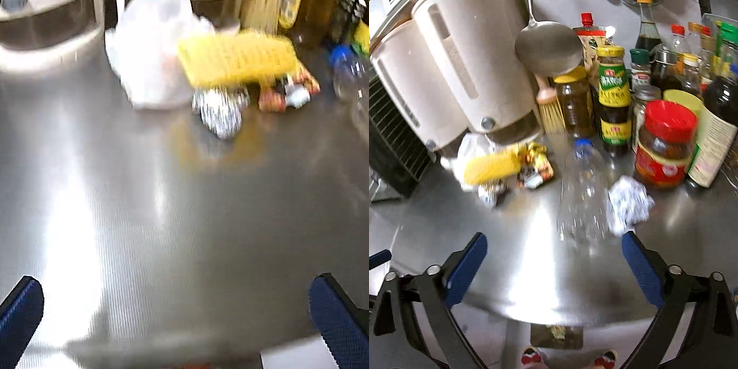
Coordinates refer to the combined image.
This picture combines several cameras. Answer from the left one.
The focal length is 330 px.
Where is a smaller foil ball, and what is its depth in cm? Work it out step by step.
Location: (220, 109)
Endpoints: (220, 138), (221, 89)
Span in pixels = sqrt((221 - 220)^2 + (138 - 89)^2) = 49 px
Physical span ≈ 4.0 cm
Depth = focal length * physical span / span in pixels = 330 * 4.0 / 49 = 26.9 cm
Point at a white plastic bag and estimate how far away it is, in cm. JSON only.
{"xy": [152, 56], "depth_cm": 25.1}
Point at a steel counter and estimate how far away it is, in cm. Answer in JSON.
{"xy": [82, 216], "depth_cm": 22.7}
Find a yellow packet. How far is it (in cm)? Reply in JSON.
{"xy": [238, 58], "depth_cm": 24.0}
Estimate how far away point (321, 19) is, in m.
0.343
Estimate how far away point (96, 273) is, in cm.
20.4
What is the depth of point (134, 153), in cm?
26.2
